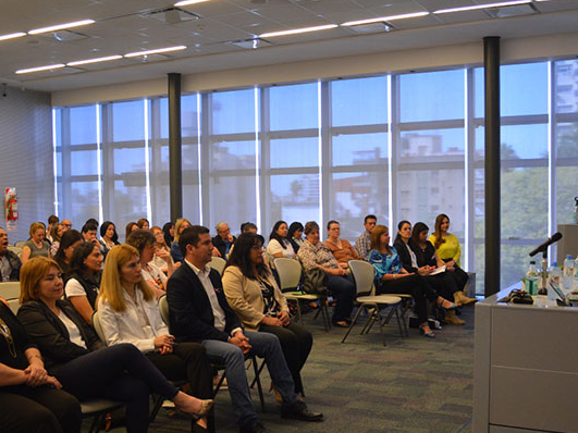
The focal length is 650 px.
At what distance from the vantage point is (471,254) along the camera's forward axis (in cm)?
1048

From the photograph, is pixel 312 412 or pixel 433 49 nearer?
pixel 312 412

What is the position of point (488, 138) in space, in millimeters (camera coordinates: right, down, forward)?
(2960, -1154, 9682)

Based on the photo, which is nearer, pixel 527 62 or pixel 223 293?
pixel 223 293

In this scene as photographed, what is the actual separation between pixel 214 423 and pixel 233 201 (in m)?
8.65

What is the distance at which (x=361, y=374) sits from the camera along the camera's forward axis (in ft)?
18.5

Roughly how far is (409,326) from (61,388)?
527 centimetres

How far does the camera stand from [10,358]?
3.11 m

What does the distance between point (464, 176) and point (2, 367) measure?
28.6 ft

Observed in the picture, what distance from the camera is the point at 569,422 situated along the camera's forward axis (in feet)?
10.4

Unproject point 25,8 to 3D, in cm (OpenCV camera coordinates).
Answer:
(-318, -252, 813)

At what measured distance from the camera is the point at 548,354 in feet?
10.6

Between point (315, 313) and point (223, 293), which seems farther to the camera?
point (315, 313)

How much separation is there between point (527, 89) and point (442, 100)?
134 cm

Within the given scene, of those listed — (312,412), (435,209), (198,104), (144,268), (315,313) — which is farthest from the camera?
(198,104)

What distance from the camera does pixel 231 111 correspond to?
499 inches

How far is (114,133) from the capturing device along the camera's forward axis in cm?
1399

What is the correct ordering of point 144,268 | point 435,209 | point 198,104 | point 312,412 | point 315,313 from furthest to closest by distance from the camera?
point 198,104 → point 435,209 → point 315,313 → point 144,268 → point 312,412

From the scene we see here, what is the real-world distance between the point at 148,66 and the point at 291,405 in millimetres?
8742

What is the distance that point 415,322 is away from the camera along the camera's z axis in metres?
7.74

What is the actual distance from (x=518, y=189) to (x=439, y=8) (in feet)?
11.0

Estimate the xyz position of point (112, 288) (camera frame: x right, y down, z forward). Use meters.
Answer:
(-1.02, 0.42, 3.80)

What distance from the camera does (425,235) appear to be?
8.14 meters
